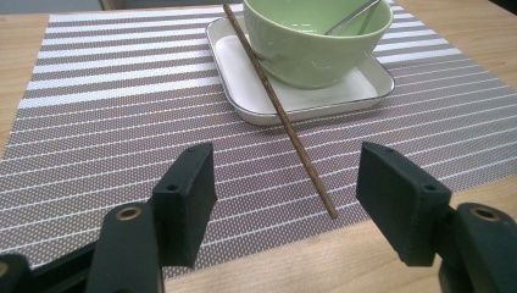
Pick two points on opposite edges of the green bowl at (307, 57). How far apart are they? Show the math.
True size ≈ 9.7 cm
Opposite edges: (251, 44), (376, 44)
Size in pixels = 376 - 251 = 125 px
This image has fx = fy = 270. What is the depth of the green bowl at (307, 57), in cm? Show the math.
Distance from the camera = focal length × true size / size in pixels = 270 × 9.7 / 125 = 21.0 cm
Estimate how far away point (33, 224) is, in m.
0.152
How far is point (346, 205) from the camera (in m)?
0.175
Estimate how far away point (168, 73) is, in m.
0.244
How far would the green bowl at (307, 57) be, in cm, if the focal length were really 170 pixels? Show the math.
Distance from the camera = focal length × true size / size in pixels = 170 × 9.7 / 125 = 13.2 cm
